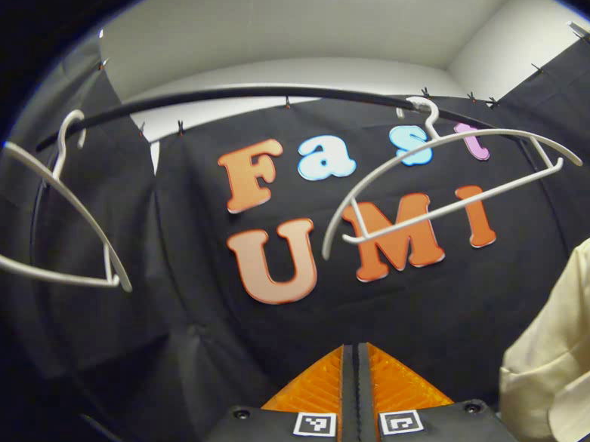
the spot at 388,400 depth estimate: 2.3 in.
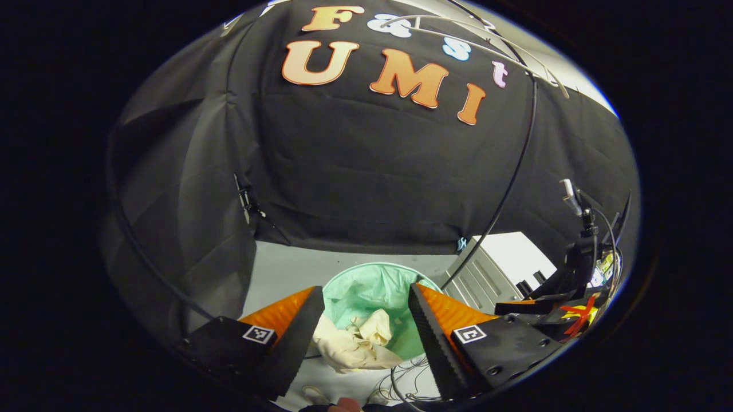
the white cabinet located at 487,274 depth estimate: 19.9 in.
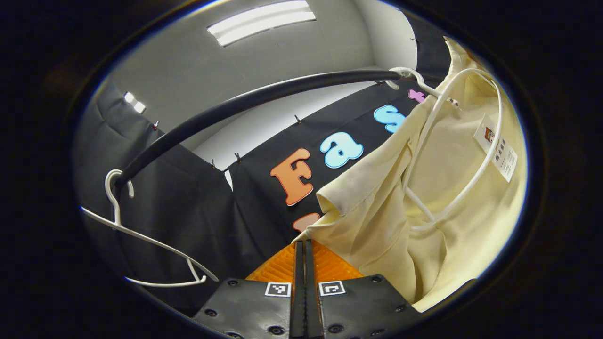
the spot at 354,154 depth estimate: 28.6 in.
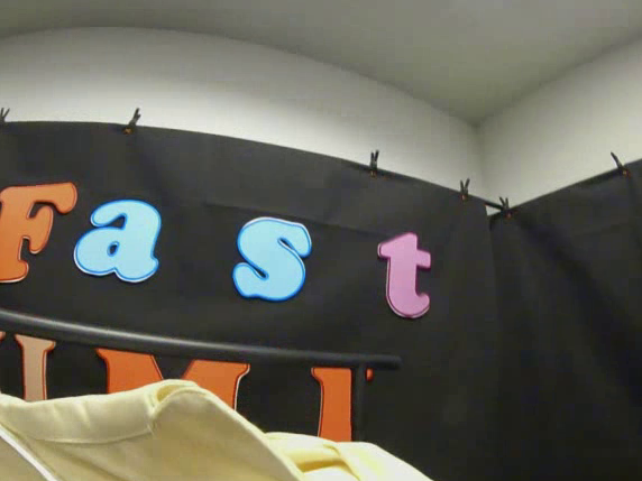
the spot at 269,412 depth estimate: 32.6 in.
